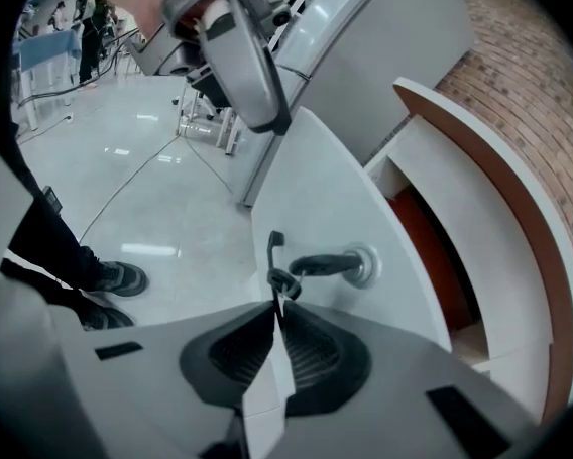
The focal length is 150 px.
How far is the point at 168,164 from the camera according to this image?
791 mm

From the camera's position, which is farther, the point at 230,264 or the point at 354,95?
the point at 230,264

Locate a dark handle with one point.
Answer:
[322,265]

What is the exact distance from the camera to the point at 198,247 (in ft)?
2.062

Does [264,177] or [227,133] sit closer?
[264,177]

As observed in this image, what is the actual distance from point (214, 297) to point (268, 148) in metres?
0.651

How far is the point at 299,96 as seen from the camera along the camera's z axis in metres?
0.418

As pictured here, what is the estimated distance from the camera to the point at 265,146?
1.881 ft

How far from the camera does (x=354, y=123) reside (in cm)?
53.9

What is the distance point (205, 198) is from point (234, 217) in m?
0.208

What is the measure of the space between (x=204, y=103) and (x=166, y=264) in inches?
69.51

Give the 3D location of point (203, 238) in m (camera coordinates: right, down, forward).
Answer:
(-0.395, 0.044, 0.664)

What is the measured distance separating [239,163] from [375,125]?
2.450 ft

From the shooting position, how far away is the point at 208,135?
114.7 centimetres

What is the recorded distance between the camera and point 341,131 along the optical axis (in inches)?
22.38

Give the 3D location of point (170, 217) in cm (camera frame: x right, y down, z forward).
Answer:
(-56.8, -5.9, 63.6)

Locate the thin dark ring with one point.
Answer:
[282,282]

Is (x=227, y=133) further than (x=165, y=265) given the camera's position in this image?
Yes

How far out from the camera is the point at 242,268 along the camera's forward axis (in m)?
0.677
